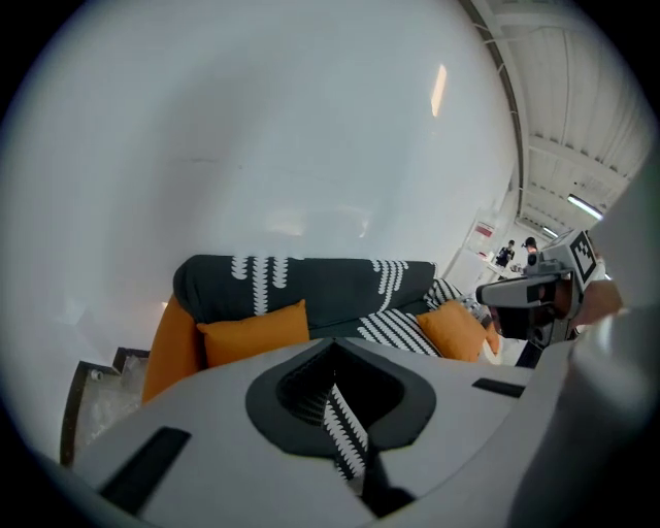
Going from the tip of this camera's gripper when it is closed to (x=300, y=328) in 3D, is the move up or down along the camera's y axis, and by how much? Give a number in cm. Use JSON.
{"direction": "down", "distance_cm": 16.7}

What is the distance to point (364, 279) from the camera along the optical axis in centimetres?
72.1

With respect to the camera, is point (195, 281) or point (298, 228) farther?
point (298, 228)

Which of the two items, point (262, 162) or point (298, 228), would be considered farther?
point (298, 228)

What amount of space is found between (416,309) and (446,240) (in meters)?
0.622

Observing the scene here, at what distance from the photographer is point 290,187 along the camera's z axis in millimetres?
442

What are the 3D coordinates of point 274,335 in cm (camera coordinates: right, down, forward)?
(-18.0, 22.1, 44.2)

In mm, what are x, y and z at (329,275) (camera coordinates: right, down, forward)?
(-13, 45, 622)

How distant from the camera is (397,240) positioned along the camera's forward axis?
2.633 ft

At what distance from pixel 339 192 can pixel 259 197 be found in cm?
27.2

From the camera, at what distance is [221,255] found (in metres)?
0.440

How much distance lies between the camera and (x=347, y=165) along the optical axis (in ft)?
1.570

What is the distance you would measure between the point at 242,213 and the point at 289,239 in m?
0.176

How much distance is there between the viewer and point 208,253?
41.7 centimetres

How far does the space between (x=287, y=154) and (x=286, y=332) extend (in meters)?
0.547

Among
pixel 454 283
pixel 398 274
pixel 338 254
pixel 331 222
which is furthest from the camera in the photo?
pixel 454 283

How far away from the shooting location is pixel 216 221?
0.388m

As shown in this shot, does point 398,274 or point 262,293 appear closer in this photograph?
point 262,293

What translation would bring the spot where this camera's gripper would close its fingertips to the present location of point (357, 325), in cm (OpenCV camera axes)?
(11.5, 25.0, 63.1)

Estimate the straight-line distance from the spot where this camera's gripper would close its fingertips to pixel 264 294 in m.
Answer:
0.453

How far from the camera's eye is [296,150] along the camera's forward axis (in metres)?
0.387

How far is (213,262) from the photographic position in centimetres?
40.7

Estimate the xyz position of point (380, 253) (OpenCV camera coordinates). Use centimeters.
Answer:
(24.6, -6.0, 78.8)

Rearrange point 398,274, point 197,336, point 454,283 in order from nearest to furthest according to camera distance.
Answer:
point 197,336 → point 398,274 → point 454,283

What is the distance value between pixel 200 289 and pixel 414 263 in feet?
3.642

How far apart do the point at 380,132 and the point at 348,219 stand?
0.352 metres

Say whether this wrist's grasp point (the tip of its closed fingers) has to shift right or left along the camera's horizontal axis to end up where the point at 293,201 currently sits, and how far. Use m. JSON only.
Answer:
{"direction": "left", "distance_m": 0.134}
